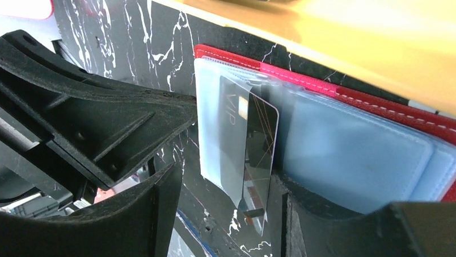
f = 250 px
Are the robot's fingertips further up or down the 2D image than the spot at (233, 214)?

Up

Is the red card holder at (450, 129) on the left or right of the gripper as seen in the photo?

Right

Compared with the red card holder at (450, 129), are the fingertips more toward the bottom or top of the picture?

Bottom

